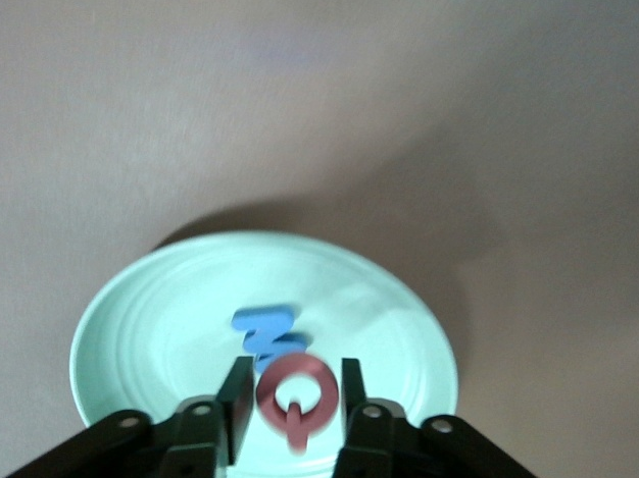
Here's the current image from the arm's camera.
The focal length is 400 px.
(1) Report the depth value at the blue letter at <267, 330>.
Solution: Measured from the camera, the blue letter at <267, 330> is 8.1 in away.
(2) Which has the lower depth value, the pale green plate at <156, 330> or the spot at pixel <562, 149>?
Solution: Comparing how far the pale green plate at <156, 330> and the spot at pixel <562, 149> are from the camera, the nearer is the spot at pixel <562, 149>.
(3) The spot at pixel <532, 356> is it farther from camera than the spot at pixel <487, 190>? Answer yes or no.
Solution: yes
(4) I'd like the distance from the camera to the spot at pixel <619, 69>.
Solution: Seen from the camera, the spot at pixel <619, 69> lies at a depth of 6.5 in.
(5) What's the distance from my viewpoint to the spot at pixel <606, 362>?
Solution: The camera is separated from the spot at pixel <606, 362> by 9.0 in.
